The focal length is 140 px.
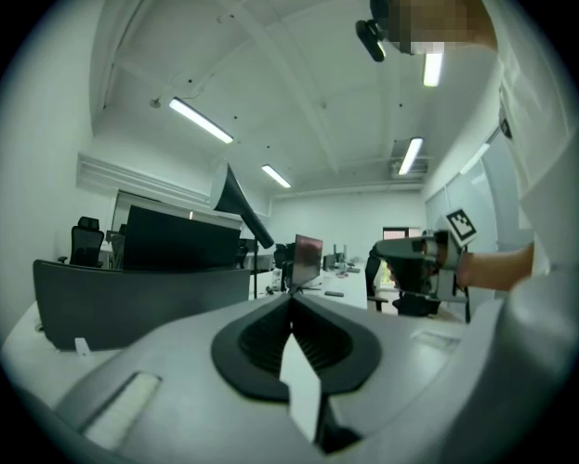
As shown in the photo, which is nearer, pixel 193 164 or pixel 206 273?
pixel 206 273

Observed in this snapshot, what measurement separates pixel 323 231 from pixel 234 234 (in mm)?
3831

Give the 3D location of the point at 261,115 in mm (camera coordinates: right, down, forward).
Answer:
(-537, -2252, 2200)

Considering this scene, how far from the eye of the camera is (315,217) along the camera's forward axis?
457.8 cm

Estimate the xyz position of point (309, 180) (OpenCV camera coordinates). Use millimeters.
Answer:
(699, -1825, 4779)

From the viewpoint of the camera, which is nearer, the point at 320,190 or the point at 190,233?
the point at 190,233

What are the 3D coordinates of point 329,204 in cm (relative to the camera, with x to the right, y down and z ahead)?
(131.9, -91.8, 446.4)

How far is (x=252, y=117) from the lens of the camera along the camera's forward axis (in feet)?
7.30

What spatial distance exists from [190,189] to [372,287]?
394.7 centimetres

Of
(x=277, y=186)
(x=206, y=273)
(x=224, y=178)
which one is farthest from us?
(x=277, y=186)

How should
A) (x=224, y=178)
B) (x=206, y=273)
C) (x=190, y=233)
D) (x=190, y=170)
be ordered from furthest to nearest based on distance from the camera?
(x=190, y=170), (x=190, y=233), (x=206, y=273), (x=224, y=178)

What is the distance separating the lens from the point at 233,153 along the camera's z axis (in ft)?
10.76

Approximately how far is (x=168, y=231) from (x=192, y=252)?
0.17 metres

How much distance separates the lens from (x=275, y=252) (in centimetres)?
270.3

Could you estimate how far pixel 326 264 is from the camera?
6.980ft

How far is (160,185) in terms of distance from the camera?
2043 millimetres

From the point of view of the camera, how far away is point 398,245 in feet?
0.66

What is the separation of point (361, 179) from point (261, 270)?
14.974 feet

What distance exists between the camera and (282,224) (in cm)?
500.7

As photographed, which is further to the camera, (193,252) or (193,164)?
(193,164)

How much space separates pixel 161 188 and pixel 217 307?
298.0cm

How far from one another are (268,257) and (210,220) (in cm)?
231.4

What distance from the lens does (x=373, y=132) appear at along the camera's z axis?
2.41 meters
